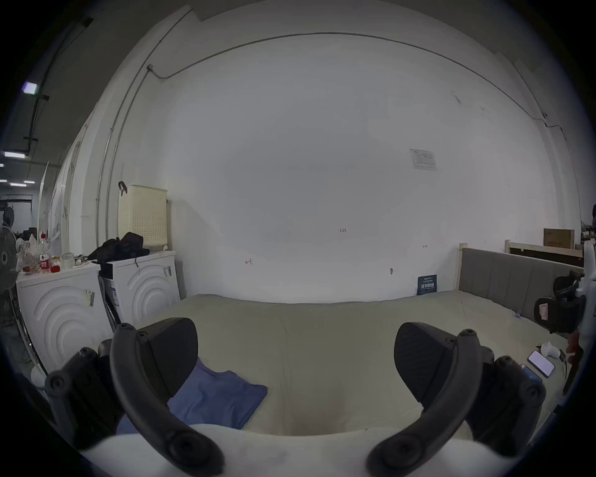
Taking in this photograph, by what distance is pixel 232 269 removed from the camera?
1.18m

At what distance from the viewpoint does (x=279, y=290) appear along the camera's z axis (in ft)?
3.74

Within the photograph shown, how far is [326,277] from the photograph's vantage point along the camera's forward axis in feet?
3.62

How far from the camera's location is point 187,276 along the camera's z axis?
4.077 ft

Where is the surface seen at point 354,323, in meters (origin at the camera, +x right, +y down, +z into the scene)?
(0.274, 0.407, 0.767)

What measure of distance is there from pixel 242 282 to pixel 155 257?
637 mm

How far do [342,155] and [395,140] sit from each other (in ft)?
1.43

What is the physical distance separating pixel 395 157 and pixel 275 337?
1303 millimetres

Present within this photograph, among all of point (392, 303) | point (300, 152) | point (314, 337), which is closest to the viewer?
point (314, 337)

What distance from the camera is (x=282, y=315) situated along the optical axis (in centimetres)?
88.3

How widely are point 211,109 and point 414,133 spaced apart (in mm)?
1683

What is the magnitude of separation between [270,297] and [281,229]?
1.530 feet

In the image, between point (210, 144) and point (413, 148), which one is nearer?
point (413, 148)

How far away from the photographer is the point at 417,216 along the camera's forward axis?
1.03 meters

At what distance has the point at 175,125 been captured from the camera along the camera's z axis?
3.988 feet

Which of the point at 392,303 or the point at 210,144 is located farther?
the point at 210,144

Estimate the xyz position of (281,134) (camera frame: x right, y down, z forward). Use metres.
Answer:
(-0.120, -0.731, 1.095)

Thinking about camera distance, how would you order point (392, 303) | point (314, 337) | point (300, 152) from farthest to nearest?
point (300, 152), point (392, 303), point (314, 337)

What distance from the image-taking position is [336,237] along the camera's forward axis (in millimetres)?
1092

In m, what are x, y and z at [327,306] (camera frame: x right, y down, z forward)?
(0.177, 0.403, 1.004)

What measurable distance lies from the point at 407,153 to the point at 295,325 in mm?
1315

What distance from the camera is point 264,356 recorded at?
53.5 cm

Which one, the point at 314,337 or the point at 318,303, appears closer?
the point at 314,337
